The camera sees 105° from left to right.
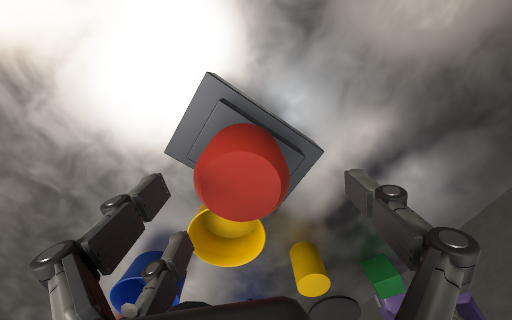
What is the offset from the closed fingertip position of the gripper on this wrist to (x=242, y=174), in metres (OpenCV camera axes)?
(-0.014, -0.017, 0.016)

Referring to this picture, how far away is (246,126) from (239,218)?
0.09 metres

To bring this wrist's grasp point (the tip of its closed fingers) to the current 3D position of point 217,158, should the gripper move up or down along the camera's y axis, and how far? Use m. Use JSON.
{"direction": "up", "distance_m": 0.031}

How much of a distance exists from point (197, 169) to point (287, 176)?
8.1 centimetres

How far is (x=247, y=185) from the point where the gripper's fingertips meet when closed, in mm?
24

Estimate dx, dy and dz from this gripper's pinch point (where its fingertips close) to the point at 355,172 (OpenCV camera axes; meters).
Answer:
(0.065, -0.021, -0.017)

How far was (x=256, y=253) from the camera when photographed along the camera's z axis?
31.8cm

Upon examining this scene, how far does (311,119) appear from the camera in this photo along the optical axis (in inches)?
11.79

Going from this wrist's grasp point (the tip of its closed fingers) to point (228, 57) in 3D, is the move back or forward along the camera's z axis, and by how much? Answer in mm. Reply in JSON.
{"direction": "forward", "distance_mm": 115}

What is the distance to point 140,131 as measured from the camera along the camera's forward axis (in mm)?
301

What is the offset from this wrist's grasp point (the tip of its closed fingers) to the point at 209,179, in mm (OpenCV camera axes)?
(-42, -13, 17)

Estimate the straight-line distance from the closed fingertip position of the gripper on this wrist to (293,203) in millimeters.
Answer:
218

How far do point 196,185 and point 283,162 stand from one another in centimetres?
8.1

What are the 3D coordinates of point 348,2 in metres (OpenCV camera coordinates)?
(0.116, -0.197, 0.247)

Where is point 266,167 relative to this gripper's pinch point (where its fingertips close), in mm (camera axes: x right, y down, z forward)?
(6, -23, 14)

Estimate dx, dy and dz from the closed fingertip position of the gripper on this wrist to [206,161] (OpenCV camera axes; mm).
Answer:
(-44, -28, 16)

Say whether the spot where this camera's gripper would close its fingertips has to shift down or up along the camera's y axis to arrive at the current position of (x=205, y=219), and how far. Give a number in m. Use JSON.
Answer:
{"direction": "down", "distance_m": 0.079}

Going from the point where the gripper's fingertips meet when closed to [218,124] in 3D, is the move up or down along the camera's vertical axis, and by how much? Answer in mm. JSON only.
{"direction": "up", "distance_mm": 69}

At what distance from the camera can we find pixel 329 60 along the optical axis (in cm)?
27.1

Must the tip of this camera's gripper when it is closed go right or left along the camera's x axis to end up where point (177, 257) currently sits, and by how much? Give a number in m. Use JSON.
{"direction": "left", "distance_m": 0.059}
